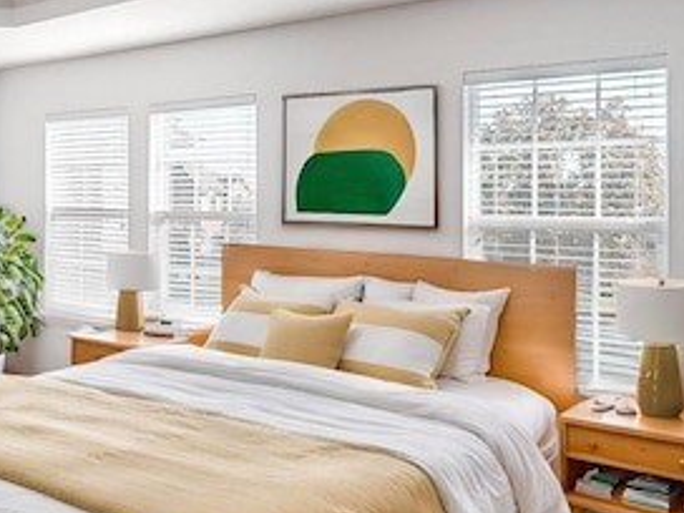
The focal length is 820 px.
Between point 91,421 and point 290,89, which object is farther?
point 290,89

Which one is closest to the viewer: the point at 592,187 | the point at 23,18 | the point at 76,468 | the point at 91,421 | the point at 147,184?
the point at 76,468

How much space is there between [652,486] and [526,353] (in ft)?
2.44

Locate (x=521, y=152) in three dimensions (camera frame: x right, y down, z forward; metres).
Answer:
(0.83, -0.49, 3.80)

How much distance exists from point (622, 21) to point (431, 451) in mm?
2036

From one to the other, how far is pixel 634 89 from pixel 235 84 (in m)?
2.30

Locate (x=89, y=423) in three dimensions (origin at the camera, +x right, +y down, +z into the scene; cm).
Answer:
(-89, 58, 286)

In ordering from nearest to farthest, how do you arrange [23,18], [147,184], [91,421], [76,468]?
[76,468], [91,421], [23,18], [147,184]

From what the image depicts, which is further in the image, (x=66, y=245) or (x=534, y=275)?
(x=66, y=245)

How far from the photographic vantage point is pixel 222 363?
11.5ft

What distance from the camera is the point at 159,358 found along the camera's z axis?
3.71 m

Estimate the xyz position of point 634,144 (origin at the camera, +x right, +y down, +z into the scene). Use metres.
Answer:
(1.24, -0.48, 3.51)

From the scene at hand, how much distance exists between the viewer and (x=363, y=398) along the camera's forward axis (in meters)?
3.07

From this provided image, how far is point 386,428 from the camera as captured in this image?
2814 mm

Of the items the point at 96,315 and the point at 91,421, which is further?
the point at 96,315

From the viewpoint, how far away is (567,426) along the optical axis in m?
3.24

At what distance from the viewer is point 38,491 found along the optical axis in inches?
90.5

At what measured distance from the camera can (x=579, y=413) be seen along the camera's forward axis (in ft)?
10.9

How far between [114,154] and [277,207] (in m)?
1.49

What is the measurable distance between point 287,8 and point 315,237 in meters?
1.24

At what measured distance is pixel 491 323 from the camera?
370 cm

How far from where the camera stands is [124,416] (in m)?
2.93

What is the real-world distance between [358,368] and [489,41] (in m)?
1.65
